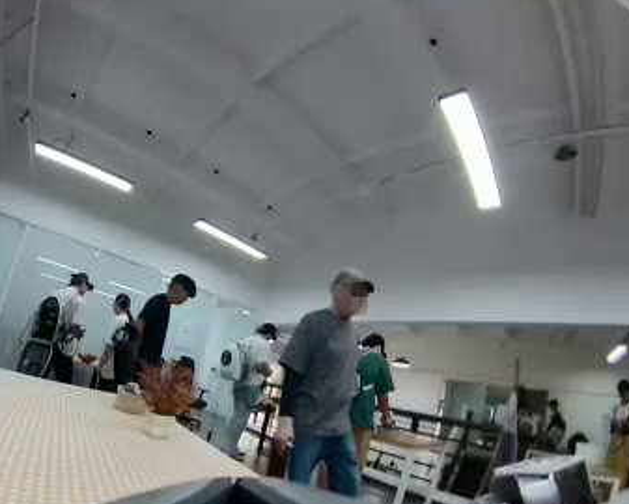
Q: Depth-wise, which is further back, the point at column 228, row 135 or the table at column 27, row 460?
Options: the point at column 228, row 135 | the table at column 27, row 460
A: the point at column 228, row 135
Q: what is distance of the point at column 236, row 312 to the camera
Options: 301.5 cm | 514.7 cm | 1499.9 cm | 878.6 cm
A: 514.7 cm
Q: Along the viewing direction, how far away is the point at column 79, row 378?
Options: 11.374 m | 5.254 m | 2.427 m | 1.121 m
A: 2.427 m
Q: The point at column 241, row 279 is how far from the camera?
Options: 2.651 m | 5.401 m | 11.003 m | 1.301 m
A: 5.401 m
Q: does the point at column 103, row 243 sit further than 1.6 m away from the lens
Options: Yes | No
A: Yes
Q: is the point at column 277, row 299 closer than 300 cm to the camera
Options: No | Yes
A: No
